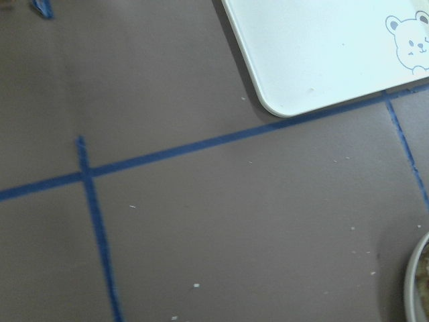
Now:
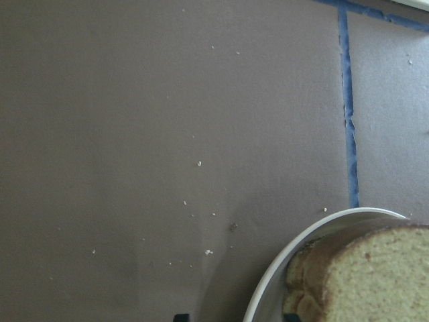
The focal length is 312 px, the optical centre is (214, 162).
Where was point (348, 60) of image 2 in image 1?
[401, 131]
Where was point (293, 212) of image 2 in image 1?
[405, 234]
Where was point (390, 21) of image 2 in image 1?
[414, 92]
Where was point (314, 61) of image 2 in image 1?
[385, 141]
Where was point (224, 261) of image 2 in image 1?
[383, 274]
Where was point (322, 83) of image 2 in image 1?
[393, 153]
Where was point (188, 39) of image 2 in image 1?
[323, 162]
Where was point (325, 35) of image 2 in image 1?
[384, 123]
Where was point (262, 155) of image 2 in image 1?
[379, 209]
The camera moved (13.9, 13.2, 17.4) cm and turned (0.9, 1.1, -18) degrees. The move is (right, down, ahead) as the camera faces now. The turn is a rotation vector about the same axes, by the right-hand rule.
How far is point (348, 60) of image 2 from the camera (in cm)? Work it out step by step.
Same point in image 1: (401, 131)
Lens distortion: small
Corrected for the turn = (401, 131) rotated by (-0.9, -1.1, 18) degrees = (393, 194)
Disparity in y = 194 - 60 = 134 px
Pixels from centre = 194 - 162 = 32 px
Depth = (focal length * move down - pixels from centre * move ahead) / disparity = (312 * 13.2 - 32 * 17.4) / 134 = (4118.4 - 556.8) / 134 = 3561.6 / 134 = 26.6 cm
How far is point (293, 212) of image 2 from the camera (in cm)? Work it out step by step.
Same point in image 1: (405, 234)
Lens distortion: small
Corrected for the turn = (405, 234) rotated by (-0.9, -1.1, 18) degrees = (366, 293)
Disparity in y = 293 - 212 = 81 px
Pixels from centre = 293 - 162 = 131 px
Depth = (focal length * move down - pixels from centre * move ahead) / disparity = (312 * 13.2 - 131 * 17.4) / 81 = (4118.4 - 2279.4) / 81 = 1839 / 81 = 22.7 cm
